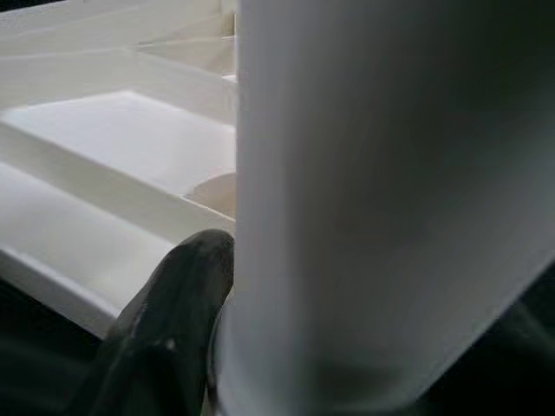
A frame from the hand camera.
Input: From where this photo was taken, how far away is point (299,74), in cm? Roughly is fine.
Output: 4 centimeters, roughly.
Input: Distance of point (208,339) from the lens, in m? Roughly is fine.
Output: Close to 0.06 meters.
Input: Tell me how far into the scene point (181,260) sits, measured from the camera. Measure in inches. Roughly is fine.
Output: The depth is 3 inches.
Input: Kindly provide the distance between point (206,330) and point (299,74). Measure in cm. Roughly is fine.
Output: It's about 5 centimeters.
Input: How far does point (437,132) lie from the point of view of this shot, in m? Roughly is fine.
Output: Roughly 0.05 meters.
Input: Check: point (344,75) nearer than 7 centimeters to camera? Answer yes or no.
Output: yes
